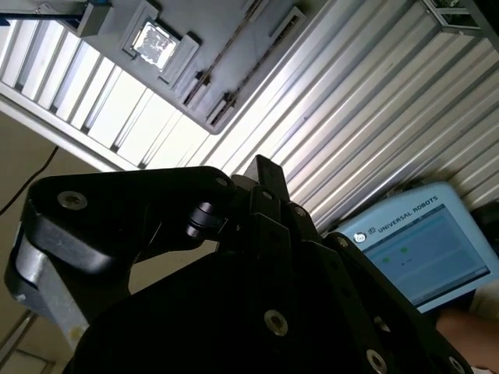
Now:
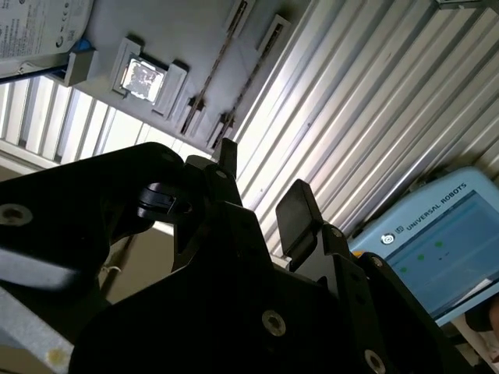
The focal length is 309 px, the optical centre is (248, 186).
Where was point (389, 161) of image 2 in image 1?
[373, 166]
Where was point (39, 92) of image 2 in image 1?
[46, 37]
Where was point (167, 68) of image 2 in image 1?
[180, 38]
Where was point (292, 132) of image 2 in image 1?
[289, 123]
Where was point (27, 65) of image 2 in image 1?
[45, 7]
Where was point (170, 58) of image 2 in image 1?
[185, 29]
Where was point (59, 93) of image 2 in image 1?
[67, 42]
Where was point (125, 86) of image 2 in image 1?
[136, 47]
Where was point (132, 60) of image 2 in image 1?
[148, 23]
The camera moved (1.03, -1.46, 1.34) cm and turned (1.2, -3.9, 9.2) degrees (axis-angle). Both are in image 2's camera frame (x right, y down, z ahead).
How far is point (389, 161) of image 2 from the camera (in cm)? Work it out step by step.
Same point in image 1: (373, 166)
Lens distortion: small
With the camera's turn undone = (373, 166) rotated by (-1.2, 3.9, -9.2) degrees = (393, 150)
Parallax in y = 150 − 161 = -11 px
Pixels from centre = 150 − 186 = -36 px
Depth = (focal length × move down − pixels from centre × move ahead) / parallax = (309 × (-1.46) − (-36) × 1.34) / (-11) = (-451.14 − (-48.24)) / (-11) = -402.9 / (-11) = 36.6 cm
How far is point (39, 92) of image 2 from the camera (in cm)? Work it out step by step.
Same point in image 1: (46, 37)
Lens distortion: small
With the camera's turn undone = (46, 37) rotated by (-1.2, 3.9, -9.2) degrees = (57, 82)
Parallax in x = 57 − 39 = 18 px
Pixels from centre = 57 − 248 = -191 px
Depth = (focal length × move right − pixels from centre × move ahead) / parallax = (309 × 1.03 − (-191) × 1.34) / 18 = (318.27 − (-255.94)) / 18 = 574.21 / 18 = 31.9 cm
